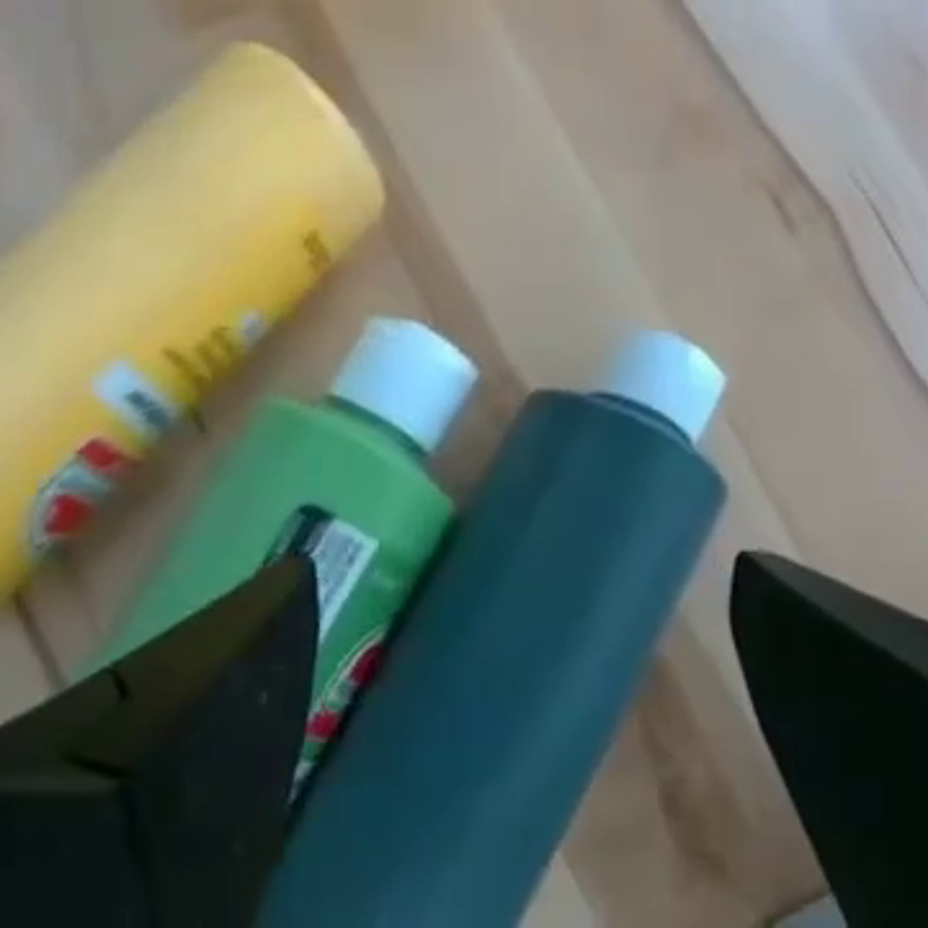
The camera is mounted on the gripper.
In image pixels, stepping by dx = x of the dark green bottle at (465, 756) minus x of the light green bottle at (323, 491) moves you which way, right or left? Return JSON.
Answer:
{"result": "right"}
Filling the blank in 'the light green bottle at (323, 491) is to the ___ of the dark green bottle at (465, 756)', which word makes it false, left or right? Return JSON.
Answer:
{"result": "right"}
